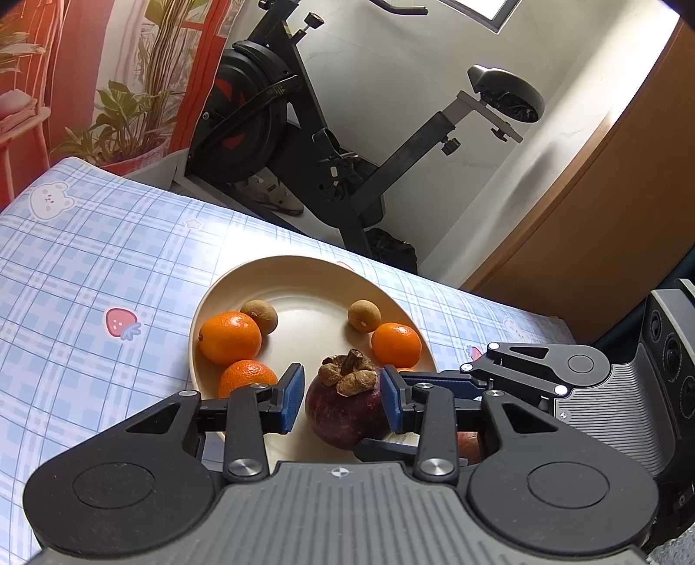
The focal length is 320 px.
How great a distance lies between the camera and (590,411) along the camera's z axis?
12.2cm

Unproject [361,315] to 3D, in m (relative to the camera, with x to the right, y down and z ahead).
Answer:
(0.017, 0.019, 0.266)

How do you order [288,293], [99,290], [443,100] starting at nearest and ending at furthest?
1. [99,290]
2. [288,293]
3. [443,100]

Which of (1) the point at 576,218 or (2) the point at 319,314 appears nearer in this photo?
(2) the point at 319,314

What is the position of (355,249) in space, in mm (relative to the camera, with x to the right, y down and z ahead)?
(44, -137, 1032)

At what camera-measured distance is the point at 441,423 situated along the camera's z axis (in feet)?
0.26

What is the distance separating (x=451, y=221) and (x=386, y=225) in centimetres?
25.9

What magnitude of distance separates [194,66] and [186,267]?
0.73m

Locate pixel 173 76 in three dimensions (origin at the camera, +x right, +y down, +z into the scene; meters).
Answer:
(-0.419, -0.538, 0.592)

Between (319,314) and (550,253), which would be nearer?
(319,314)

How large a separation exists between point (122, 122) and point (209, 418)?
2.604ft

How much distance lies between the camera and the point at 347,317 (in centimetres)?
28.3

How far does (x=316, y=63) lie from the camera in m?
0.97

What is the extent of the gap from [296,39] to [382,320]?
868mm

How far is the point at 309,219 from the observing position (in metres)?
1.20

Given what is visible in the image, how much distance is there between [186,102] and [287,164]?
38.1 cm

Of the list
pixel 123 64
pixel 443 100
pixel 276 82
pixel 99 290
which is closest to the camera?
pixel 99 290

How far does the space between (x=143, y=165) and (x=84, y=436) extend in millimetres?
828

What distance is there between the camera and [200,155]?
3.138 ft

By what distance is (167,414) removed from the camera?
3.20 inches

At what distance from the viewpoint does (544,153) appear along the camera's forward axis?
0.62 metres

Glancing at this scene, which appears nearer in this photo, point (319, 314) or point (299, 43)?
point (319, 314)

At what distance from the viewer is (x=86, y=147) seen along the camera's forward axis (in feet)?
1.63
